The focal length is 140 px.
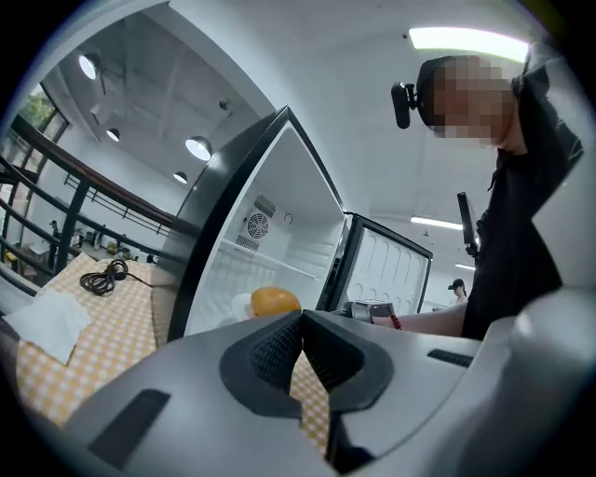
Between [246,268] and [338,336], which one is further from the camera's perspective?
[246,268]

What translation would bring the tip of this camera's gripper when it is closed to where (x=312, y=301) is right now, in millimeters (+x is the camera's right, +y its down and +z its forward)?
(34, 155, 340)

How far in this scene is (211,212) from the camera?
15.7cm

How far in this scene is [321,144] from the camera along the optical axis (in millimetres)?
1563

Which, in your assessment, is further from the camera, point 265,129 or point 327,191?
point 327,191

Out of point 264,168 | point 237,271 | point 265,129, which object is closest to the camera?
point 265,129

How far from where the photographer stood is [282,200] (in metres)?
0.49

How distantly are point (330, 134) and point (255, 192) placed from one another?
193.1 centimetres

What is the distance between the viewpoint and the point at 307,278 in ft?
1.60

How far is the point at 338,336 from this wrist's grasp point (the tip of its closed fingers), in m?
0.04

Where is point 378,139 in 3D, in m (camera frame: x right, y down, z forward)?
(1.459, -1.870, 2.083)

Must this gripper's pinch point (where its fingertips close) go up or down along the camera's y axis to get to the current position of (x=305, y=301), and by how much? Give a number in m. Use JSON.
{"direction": "down", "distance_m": 0.159}

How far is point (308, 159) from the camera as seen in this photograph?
29.1 cm

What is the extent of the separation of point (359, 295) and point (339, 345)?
434 mm

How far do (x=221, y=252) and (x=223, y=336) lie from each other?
0.36m

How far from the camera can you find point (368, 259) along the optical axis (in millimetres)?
460

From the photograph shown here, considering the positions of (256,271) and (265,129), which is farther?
(256,271)

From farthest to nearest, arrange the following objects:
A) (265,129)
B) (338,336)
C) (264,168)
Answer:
(264,168)
(265,129)
(338,336)

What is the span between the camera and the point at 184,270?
0.14 meters

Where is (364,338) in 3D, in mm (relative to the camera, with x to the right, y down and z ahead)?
(34, 52, 61)

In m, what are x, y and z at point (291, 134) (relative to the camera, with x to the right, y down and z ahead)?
(-0.017, -0.205, 0.237)

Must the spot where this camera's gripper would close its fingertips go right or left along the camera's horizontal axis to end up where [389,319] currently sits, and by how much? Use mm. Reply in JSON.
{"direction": "right", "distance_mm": 149}

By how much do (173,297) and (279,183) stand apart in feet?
1.21

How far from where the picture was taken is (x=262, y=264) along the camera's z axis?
1.660 ft

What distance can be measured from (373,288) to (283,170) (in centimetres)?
47.3

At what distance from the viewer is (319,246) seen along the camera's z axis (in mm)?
511
